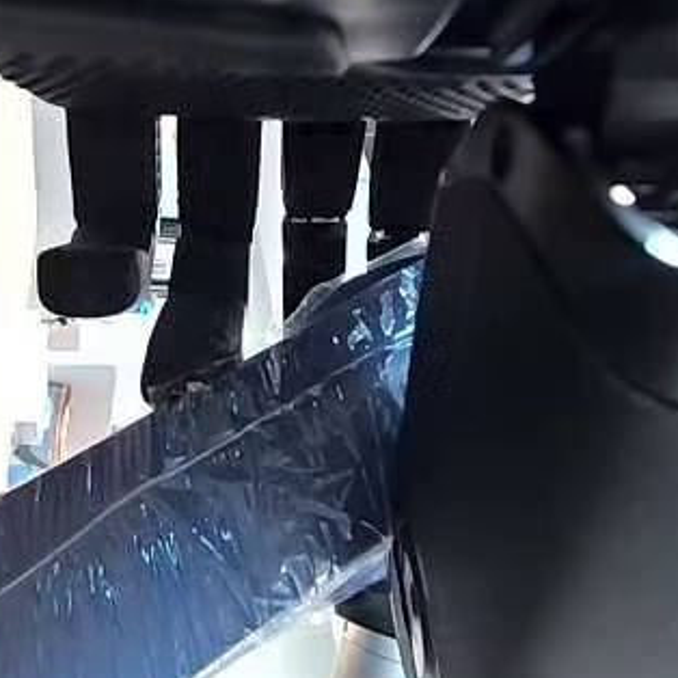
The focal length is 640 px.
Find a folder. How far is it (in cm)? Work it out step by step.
Location: (178, 547)
Opposite edges: (91, 450), (216, 666)
Span in the image = sqrt((216 - 91)**2 + (666 - 450)**2) = 250 px
Actual span ~ 3.6 cm
Depth = focal length * actual span / span in the image = 640 * 3.6 / 250 = 9.2 cm
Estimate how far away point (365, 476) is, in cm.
9.7
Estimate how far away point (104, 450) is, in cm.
10.0
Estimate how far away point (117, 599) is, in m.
0.09
